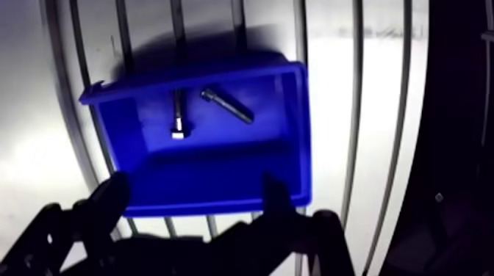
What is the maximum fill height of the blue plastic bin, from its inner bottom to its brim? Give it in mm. 68 millimetres
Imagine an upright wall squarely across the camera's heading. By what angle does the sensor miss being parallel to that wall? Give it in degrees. 66 degrees
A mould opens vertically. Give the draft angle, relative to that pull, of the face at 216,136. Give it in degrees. 88 degrees
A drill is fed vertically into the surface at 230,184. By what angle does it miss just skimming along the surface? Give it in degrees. 6 degrees
